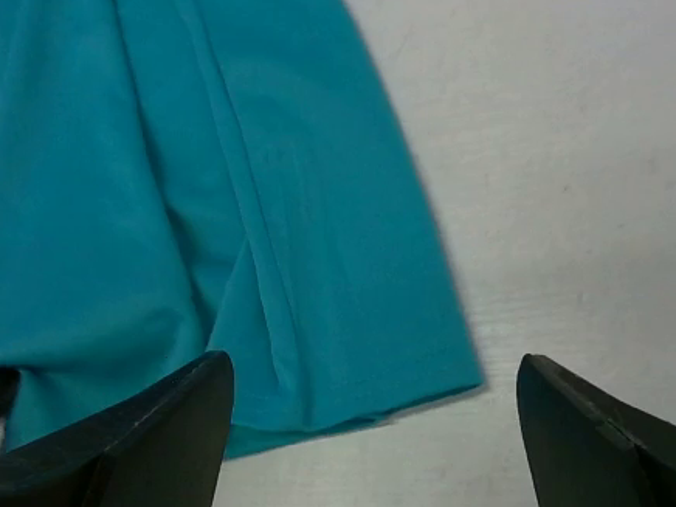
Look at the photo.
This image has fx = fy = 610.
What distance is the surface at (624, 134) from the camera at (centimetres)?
26.8 cm.
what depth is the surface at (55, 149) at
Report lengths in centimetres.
36.4 cm.
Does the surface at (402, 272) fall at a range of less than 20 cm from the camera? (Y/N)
N.
